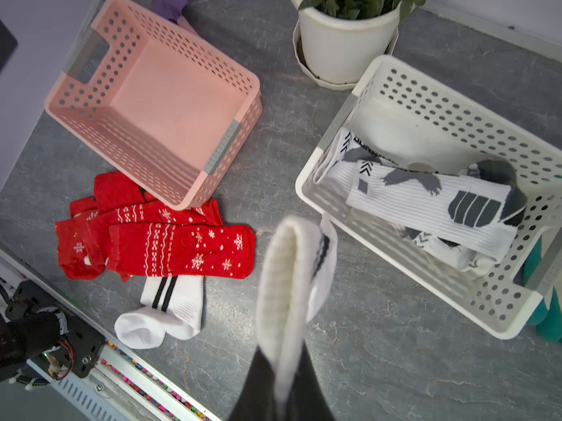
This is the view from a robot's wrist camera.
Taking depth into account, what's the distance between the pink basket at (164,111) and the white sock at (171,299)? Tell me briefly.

30.3 centimetres or so.

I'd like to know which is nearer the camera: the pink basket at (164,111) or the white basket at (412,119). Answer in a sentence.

The white basket is in front.

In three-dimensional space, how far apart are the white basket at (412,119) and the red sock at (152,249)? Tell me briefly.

Approximately 45.4 centimetres.

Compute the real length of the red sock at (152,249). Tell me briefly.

Somewhere around 23.2 centimetres.

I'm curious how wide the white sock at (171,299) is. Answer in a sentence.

I'd estimate 12.3 centimetres.

